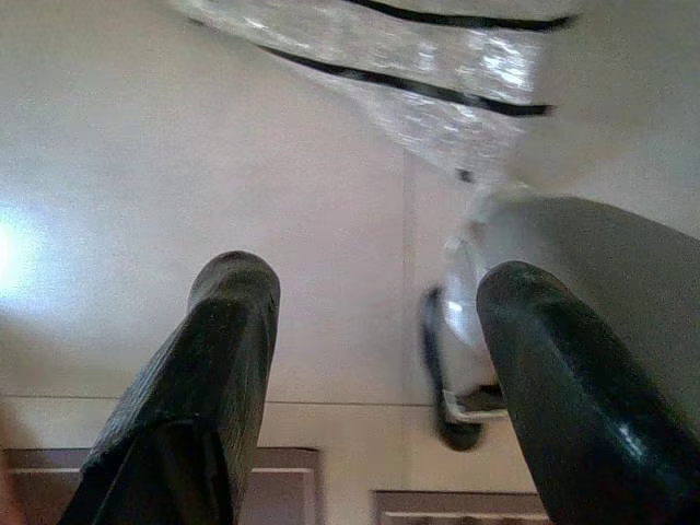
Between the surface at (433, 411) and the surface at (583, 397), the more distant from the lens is the surface at (433, 411).
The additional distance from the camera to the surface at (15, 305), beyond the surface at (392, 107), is 11.1 cm.
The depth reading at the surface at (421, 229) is 54.4 cm.
